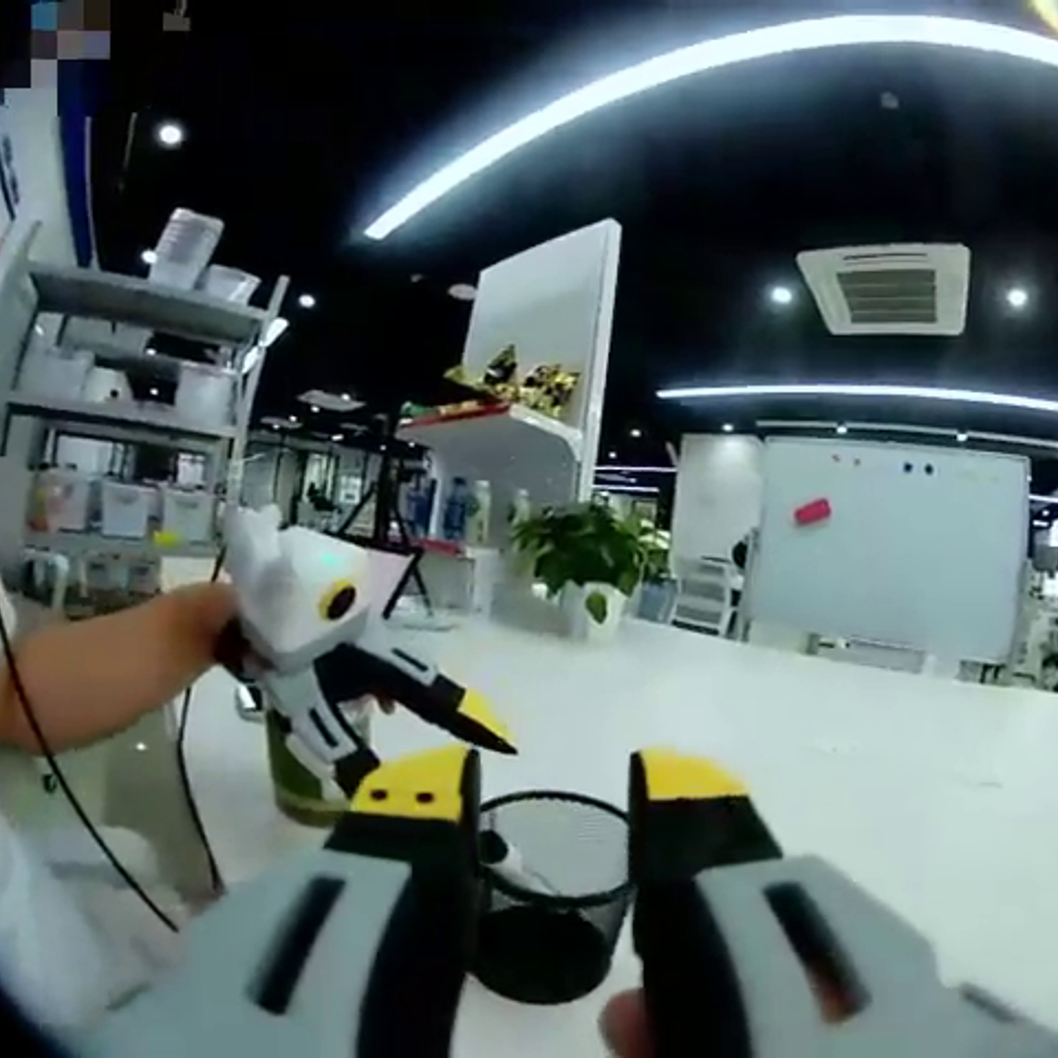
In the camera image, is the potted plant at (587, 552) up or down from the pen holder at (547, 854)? up
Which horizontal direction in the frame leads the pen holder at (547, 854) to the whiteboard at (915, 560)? right
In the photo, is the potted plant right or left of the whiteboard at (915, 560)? left
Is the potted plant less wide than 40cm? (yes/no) yes
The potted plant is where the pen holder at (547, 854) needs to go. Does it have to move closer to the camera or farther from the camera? farther
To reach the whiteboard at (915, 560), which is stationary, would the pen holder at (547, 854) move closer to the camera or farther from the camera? farther
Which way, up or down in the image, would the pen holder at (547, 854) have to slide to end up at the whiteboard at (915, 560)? up
